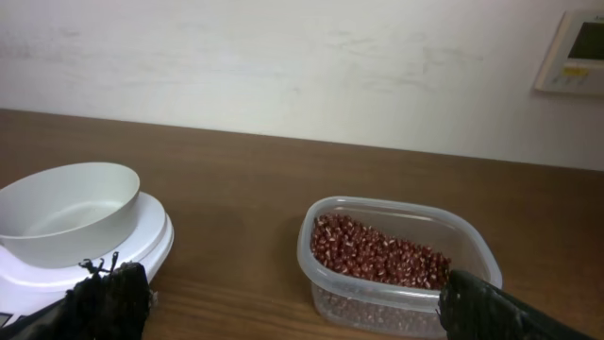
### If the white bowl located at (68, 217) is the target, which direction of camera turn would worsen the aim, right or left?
Right

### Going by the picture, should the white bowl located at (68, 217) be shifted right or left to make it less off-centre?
Right

